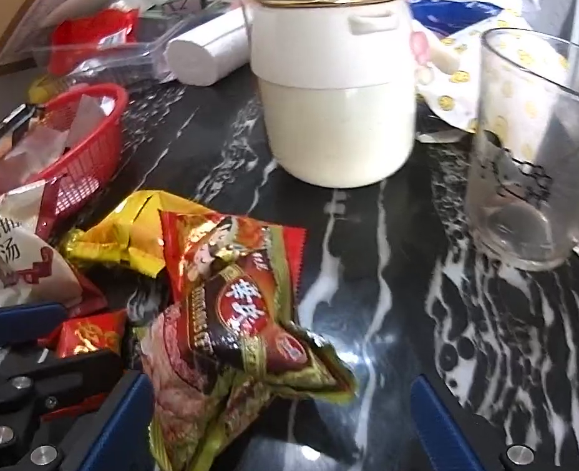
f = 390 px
Weighing the spot at pixel (571, 95) against the spot at pixel (115, 451) for camera distance, the nearer is the spot at pixel (115, 451).
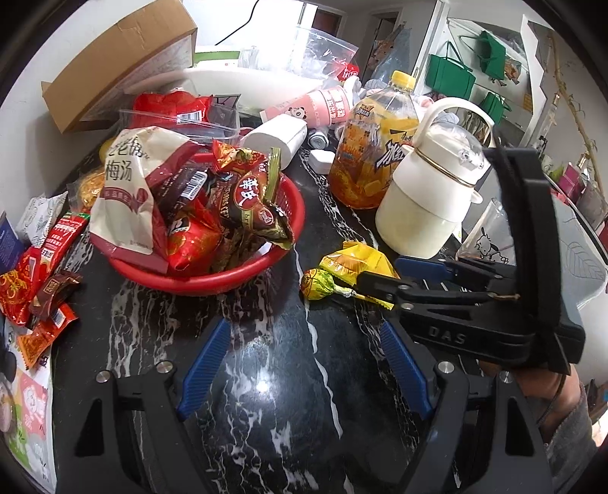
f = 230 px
Weighing the spot at pixel (215, 304) against the spot at pixel (294, 402) for camera distance, the nearer is the spot at pixel (294, 402).
